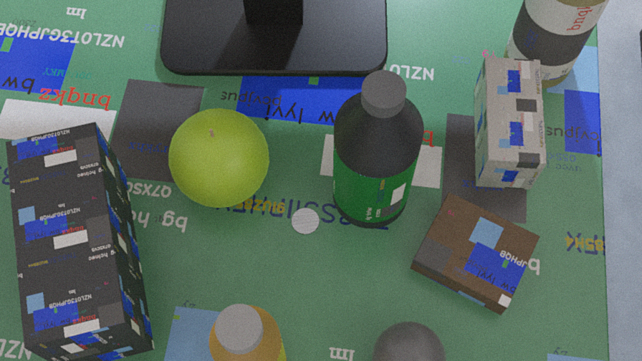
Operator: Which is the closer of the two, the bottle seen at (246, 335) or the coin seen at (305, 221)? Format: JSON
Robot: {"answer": "bottle"}
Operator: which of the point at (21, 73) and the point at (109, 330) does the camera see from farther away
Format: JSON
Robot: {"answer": "point at (21, 73)"}
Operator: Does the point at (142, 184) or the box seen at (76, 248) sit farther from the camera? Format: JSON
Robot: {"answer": "point at (142, 184)"}
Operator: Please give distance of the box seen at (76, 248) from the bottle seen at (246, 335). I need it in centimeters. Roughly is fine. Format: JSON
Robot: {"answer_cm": 15}
